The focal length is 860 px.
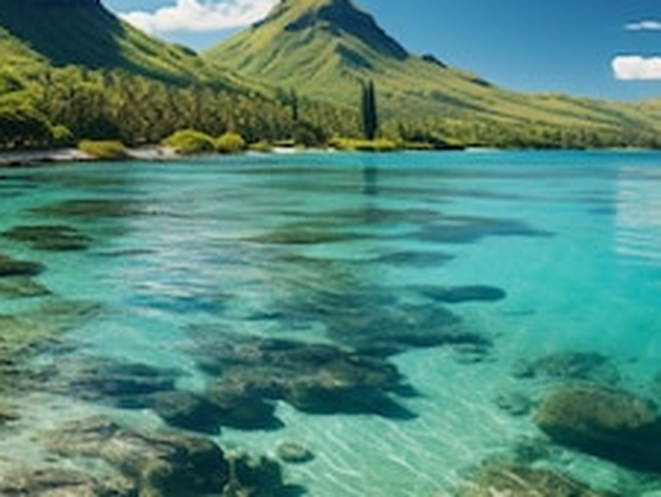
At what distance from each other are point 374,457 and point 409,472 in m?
0.79

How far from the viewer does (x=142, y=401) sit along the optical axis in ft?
55.5

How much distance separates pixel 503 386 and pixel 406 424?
3.50 meters

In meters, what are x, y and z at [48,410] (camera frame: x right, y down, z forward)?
(-5.43, 3.12, 16.03)

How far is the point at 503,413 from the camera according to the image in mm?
17446

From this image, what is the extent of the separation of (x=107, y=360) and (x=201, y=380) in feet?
8.79

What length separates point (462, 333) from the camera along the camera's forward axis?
23.8 metres

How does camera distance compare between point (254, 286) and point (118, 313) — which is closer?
point (118, 313)

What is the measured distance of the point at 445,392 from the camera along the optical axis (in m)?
18.6

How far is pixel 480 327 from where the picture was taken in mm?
24708

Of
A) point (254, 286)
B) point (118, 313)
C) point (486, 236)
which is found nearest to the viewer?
point (118, 313)

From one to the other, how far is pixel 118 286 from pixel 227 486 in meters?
17.1

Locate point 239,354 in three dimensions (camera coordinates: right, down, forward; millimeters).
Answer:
(-2248, 2609, 20675)

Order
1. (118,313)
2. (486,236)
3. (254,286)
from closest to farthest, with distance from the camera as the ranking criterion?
(118,313) < (254,286) < (486,236)

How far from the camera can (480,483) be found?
13.3 m

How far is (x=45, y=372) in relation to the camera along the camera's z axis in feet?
61.1

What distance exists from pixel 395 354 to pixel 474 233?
91.7 feet

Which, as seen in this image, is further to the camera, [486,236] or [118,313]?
[486,236]

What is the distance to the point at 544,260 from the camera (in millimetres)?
38896

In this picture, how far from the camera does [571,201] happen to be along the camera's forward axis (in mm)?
72853

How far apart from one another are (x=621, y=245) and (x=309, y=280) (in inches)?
828

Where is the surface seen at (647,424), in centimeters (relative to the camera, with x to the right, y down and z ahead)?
(590, 333, 1611)
